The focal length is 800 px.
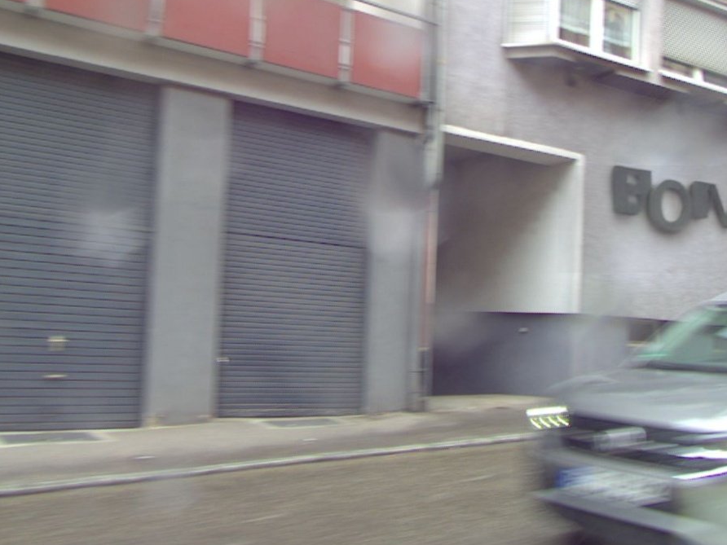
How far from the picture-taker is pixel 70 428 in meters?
8.51

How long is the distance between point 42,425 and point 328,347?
3886 mm

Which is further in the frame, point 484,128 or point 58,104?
point 484,128

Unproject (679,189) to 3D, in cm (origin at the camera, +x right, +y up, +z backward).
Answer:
(583, 148, -1589)

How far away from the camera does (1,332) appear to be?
26.8 feet

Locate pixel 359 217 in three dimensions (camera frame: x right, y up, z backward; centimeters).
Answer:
(-8, 72, -1110)

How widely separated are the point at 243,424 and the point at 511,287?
6.50 m

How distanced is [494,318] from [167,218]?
23.7 ft

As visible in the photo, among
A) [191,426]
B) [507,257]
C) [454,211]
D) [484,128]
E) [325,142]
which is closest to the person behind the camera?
[191,426]

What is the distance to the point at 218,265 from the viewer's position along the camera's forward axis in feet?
32.1

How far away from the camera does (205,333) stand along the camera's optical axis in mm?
9542

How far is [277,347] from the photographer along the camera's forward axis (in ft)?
33.7

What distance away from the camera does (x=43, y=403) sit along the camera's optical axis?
837 cm

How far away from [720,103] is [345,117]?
7674 mm

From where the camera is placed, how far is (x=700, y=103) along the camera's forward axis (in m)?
15.1

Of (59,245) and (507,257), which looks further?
(507,257)

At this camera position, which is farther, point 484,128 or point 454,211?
point 454,211

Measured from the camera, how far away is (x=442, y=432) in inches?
374

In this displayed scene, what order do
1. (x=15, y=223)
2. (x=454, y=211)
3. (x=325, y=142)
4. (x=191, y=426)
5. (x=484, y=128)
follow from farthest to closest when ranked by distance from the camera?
(x=454, y=211), (x=484, y=128), (x=325, y=142), (x=191, y=426), (x=15, y=223)

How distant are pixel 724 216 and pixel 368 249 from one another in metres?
8.86

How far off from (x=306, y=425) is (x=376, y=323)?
2.11 metres

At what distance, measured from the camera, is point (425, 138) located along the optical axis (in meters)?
11.7

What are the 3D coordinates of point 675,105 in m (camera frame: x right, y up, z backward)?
(5.40, 2.82, -14.95)
